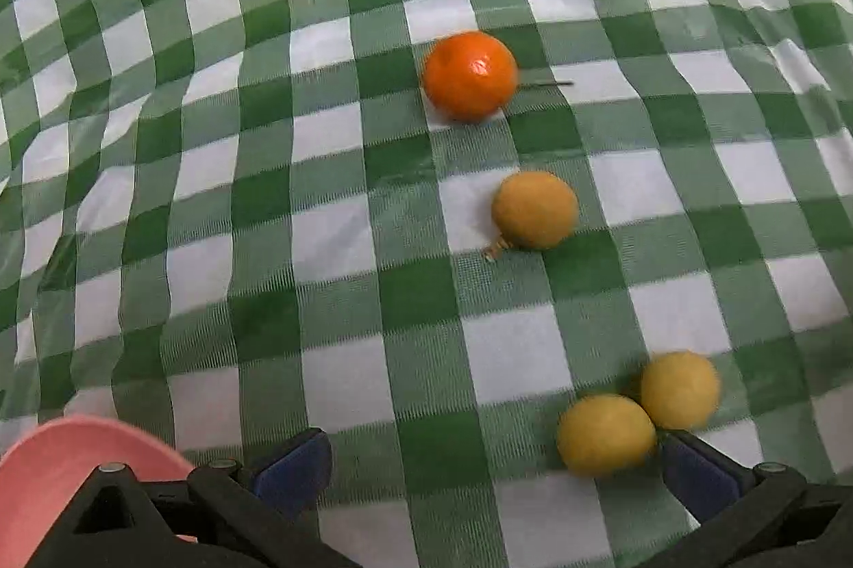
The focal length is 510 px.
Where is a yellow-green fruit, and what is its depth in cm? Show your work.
Pixel: (606, 432)
Endpoints: (558, 448), (648, 418)
Apparent span = √((648 − 558)² + (448 − 418)²) = 95 px
Real span ≈ 2.9 cm
Distance from the camera = focal length × real span ÷ apparent span = 510 × 2.9 ÷ 95 = 15.6 cm
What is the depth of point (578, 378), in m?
0.168
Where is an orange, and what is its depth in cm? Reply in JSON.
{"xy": [469, 74], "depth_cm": 18.3}
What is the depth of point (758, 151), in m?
0.201
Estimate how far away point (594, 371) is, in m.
0.169
